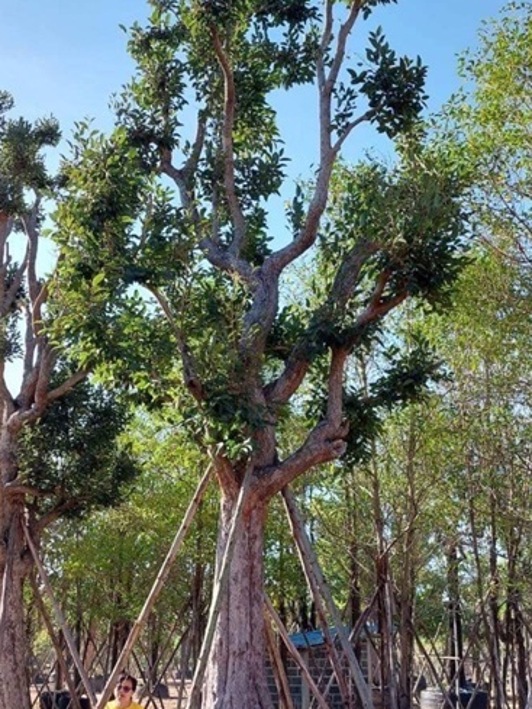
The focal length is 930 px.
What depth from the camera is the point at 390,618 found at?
10168mm

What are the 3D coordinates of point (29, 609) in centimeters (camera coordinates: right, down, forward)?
(-551, 594, 2108)

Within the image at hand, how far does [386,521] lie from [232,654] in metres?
8.83

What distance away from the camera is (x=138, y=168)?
900 centimetres

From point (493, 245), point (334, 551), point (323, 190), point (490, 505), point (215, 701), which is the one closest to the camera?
point (215, 701)

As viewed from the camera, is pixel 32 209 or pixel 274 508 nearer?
pixel 32 209

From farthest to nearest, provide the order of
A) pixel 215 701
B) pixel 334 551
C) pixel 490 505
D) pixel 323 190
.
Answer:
pixel 334 551 > pixel 490 505 > pixel 323 190 > pixel 215 701

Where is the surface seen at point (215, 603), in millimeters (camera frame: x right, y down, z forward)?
(-376, 1846, 6734)

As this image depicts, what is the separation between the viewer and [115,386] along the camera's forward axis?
9.01 metres

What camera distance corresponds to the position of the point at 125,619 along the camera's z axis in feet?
66.7

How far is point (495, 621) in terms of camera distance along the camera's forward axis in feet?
51.9

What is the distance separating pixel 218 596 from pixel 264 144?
510 centimetres

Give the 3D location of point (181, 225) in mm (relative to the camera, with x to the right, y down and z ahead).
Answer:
(-781, -1184, 8735)

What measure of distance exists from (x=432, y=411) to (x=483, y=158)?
3.40 meters

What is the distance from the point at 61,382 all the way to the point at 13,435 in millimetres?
1080

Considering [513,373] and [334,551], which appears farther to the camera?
[334,551]

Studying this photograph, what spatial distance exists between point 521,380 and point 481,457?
1588mm

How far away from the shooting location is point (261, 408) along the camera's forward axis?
7.73 meters

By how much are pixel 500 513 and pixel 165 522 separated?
674 centimetres

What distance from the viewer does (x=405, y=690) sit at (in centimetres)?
1486

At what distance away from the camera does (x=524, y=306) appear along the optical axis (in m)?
10.9

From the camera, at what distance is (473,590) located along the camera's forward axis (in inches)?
873

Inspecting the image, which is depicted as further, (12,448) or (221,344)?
(12,448)
